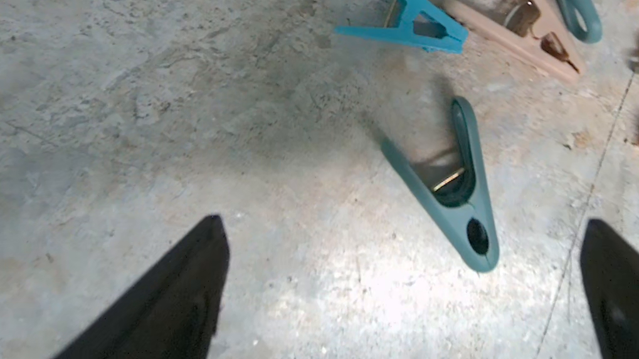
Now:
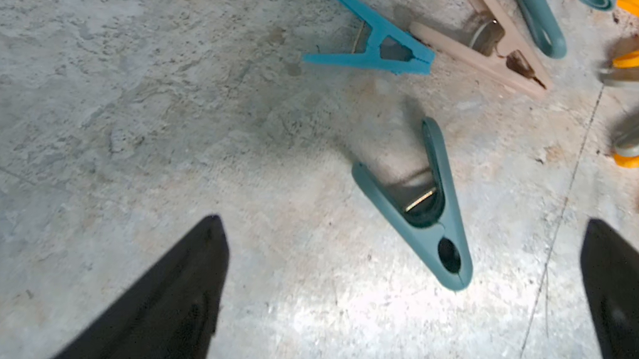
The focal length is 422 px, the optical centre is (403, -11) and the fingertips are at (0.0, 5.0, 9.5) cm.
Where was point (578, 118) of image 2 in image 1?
[607, 105]
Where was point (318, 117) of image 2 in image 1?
[346, 91]
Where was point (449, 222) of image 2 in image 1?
[478, 203]
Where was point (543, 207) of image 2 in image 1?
[569, 193]
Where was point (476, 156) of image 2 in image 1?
[504, 139]
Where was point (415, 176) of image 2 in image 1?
[442, 156]
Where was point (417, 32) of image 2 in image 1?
[452, 9]
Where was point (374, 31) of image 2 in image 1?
[408, 6]
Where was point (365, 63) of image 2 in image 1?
[397, 38]
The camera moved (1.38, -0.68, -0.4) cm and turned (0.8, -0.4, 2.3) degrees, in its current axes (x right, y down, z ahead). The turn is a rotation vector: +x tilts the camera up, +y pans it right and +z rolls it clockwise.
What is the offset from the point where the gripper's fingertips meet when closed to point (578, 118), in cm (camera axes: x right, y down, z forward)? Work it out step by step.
In image 1: (607, 105)
Lens distortion: small
Corrected for the turn = (607, 105) rotated by (-0.8, 0.4, -2.3) degrees = (616, 103)
Parallax in x = 616 − 578 = 38 px
Pixels from centre = 616 − 403 = 213 px
Depth = (focal length × move right − pixels from centre × move ahead) ÷ parallax = (422 × 1.38 − 213 × (-0.4)) ÷ 38 = (582.36 − (-85.2)) ÷ 38 = 667.56 ÷ 38 = 17.6 cm
Right of the camera ≈ 7.3 cm
Down from the camera ≈ 5.0 cm
From the fingertips = (right, down, depth) − fingertips = (7.3, 5.0, 17.6) − (0.0, 5.0, 9.5) = (7.3, 0.0, 8.1) cm
Between the fingers? no
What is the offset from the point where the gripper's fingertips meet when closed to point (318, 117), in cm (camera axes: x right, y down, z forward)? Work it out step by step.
In image 1: (346, 91)
Lens distortion: small
Corrected for the turn = (346, 91) rotated by (-0.8, 0.4, -2.3) degrees = (353, 99)
Parallax in x = 353 − 318 = 35 px
Pixels from centre = 353 − 403 = -50 px
Depth = (focal length × move right − pixels from centre × move ahead) ÷ parallax = (422 × 1.38 − (-50) × (-0.4)) ÷ 35 = (582.36 − 20) ÷ 35 = 562.36 ÷ 35 = 16.1 cm
Right of the camera ≈ -3.3 cm
Down from the camera ≈ 4.6 cm
From the fingertips = (right, down, depth) − fingertips = (-3.3, 4.6, 16.1) − (0.0, 5.0, 9.5) = (-3.3, -0.4, 6.6) cm
Between the fingers? no
